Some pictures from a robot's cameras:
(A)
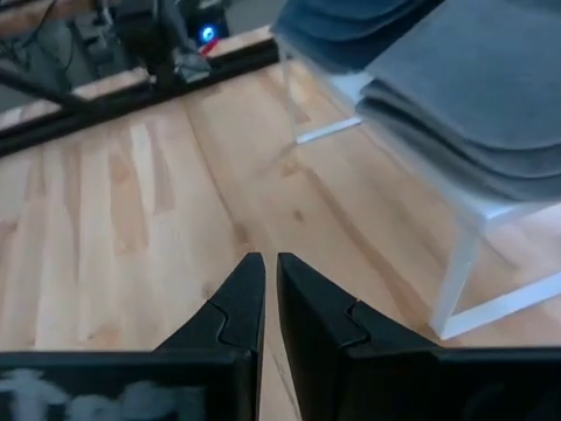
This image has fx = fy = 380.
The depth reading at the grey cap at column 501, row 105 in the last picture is 19.2cm.
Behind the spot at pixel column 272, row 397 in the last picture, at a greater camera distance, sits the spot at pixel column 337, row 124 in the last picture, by 25.2cm.
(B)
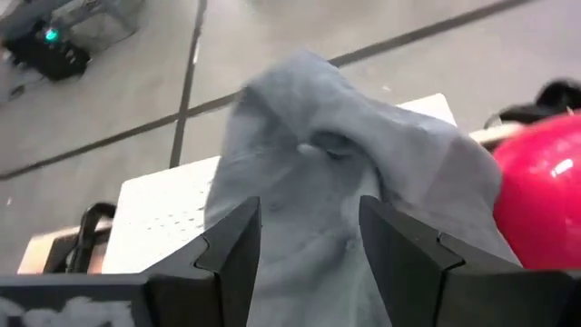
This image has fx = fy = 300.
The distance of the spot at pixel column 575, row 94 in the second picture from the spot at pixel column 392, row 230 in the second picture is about 34.7cm.
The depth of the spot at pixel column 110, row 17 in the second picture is 261.0cm.
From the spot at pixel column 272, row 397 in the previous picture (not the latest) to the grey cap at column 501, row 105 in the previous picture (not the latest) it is 25.8cm.
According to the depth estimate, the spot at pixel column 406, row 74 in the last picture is 136.9cm from the camera.
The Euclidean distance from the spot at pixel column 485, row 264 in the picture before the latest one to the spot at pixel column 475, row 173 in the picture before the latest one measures 20.3cm.
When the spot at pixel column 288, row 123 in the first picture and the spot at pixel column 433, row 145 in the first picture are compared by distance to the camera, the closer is the spot at pixel column 433, row 145 in the first picture.
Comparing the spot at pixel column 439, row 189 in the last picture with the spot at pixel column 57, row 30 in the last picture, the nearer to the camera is the spot at pixel column 439, row 189 in the last picture.
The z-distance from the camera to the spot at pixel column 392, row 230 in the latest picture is 8.0cm.
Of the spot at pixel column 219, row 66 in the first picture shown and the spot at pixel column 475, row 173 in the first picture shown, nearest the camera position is the spot at pixel column 475, row 173 in the first picture shown.
